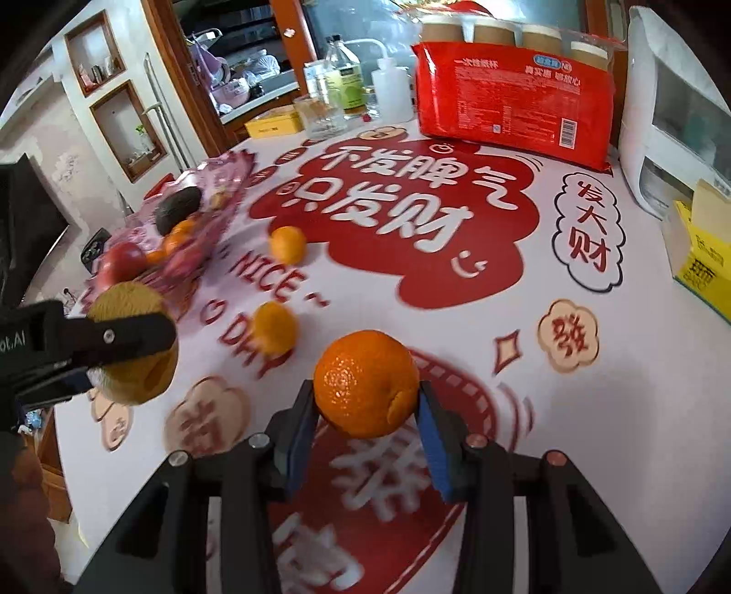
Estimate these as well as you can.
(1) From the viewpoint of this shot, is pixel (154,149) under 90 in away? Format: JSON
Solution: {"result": true}
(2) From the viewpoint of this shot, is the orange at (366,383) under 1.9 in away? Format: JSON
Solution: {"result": false}
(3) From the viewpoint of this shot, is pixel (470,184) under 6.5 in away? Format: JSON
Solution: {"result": false}
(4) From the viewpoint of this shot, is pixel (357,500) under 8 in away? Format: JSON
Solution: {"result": true}
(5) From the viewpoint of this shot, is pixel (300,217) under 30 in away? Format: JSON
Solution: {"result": true}
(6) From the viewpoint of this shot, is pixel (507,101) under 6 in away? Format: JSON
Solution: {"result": false}
